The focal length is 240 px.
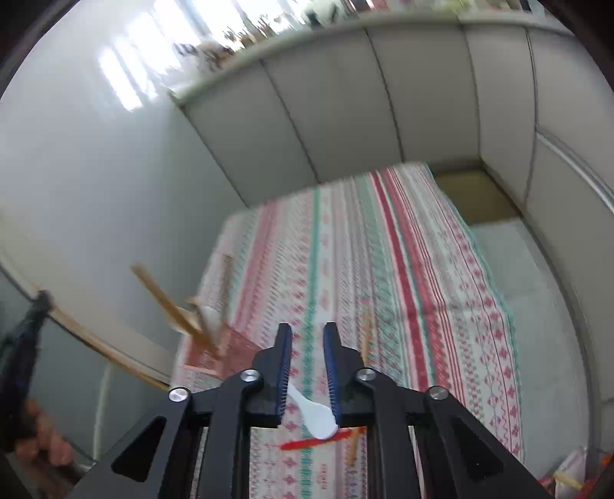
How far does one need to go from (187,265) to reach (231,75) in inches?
29.82

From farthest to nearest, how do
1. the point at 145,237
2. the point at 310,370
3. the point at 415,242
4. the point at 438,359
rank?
1. the point at 145,237
2. the point at 415,242
3. the point at 310,370
4. the point at 438,359

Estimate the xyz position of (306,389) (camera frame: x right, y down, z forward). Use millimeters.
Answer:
(-3, 176, 315)

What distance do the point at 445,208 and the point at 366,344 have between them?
32.1cm

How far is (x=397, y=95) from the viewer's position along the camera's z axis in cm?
68.8

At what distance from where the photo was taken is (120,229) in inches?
19.84

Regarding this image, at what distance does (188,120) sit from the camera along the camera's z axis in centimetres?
78.8

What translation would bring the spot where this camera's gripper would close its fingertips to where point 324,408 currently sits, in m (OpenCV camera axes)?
(0.022, 0.156, 0.157)

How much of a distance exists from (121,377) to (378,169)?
3.831 feet

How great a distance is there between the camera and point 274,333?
0.391m

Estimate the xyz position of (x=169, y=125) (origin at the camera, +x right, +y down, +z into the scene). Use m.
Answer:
(-0.550, -0.570, 0.685)

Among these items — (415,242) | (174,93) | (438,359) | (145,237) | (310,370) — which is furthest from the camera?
(174,93)

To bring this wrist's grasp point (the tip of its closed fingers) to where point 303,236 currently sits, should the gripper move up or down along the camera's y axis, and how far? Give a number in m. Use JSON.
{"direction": "up", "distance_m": 0.111}

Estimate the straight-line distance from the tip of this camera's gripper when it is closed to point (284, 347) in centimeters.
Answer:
3.2

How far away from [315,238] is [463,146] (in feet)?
2.954

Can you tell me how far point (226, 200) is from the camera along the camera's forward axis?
102.8cm

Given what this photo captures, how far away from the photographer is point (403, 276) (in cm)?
37.3

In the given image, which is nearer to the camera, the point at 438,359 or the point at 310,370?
the point at 438,359

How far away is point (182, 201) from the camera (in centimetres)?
75.7

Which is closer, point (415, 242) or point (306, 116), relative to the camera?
point (415, 242)

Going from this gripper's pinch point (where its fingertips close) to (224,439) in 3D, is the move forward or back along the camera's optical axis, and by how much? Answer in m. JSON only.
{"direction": "back", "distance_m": 0.082}

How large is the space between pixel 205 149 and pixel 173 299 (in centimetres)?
68.2

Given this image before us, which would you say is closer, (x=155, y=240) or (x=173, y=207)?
(x=155, y=240)

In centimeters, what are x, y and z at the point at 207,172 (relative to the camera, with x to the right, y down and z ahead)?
(-44.4, -42.7, 91.0)

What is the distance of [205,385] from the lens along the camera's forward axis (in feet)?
1.227

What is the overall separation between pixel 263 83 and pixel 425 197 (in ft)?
2.436

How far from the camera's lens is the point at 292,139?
0.891 m
